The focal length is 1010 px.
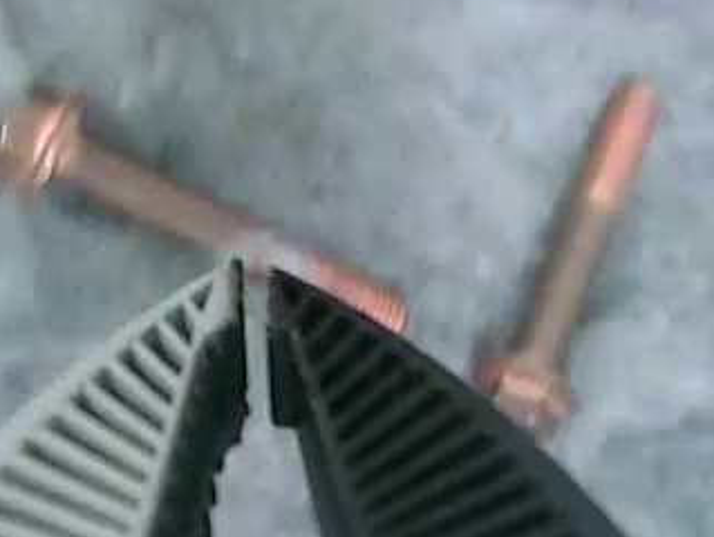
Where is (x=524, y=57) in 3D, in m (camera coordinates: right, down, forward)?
(0.036, -0.045, 0.211)

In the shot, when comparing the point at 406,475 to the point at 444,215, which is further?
the point at 444,215

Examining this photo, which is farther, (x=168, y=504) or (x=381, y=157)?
(x=381, y=157)

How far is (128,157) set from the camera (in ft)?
0.580

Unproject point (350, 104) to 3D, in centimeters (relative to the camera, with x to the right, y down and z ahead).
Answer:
(-0.1, -3.2, 19.5)

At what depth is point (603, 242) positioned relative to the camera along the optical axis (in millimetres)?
205

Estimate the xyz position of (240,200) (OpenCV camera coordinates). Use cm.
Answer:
(-2.2, -1.3, 18.8)

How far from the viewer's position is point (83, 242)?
0.178 meters

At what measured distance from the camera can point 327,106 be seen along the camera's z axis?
193 millimetres

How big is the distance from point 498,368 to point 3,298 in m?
0.091

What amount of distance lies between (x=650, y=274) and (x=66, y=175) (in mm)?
122

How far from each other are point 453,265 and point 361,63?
0.143 ft

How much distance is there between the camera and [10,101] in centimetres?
17.5

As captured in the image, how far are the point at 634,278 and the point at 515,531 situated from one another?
0.432ft

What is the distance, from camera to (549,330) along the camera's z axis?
19.8 centimetres

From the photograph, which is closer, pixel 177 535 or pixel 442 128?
pixel 177 535

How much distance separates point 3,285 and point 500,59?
0.108 meters

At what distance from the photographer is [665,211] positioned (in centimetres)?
22.0

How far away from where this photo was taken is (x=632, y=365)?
0.212 metres

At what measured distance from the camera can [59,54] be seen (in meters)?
0.177

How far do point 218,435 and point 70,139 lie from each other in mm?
77
